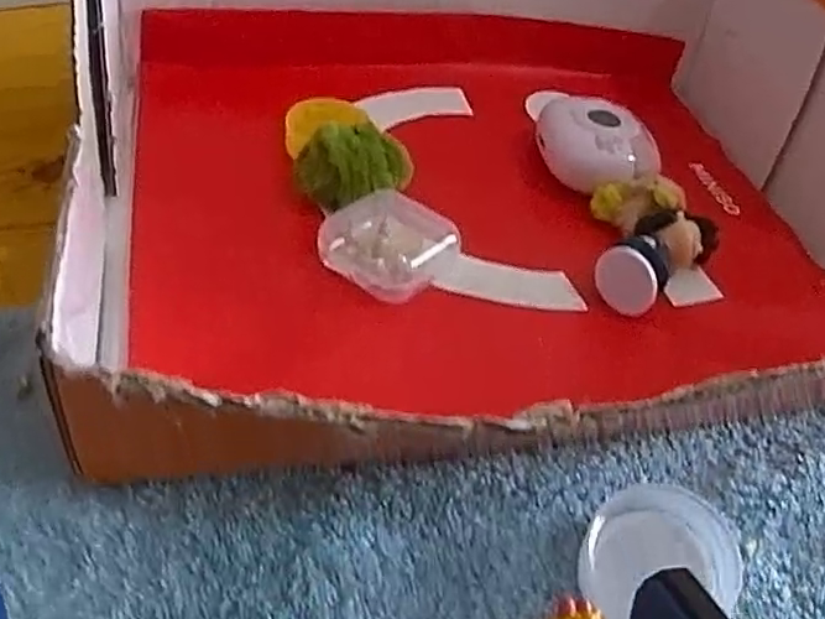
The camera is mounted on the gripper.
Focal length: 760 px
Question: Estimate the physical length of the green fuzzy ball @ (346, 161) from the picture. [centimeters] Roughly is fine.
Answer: 4 cm

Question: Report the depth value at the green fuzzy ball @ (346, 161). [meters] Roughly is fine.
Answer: 0.23 m

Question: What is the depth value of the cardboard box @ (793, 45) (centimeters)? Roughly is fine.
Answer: 26 cm

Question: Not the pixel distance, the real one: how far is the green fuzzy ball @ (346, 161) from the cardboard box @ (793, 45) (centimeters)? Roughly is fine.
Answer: 21 cm

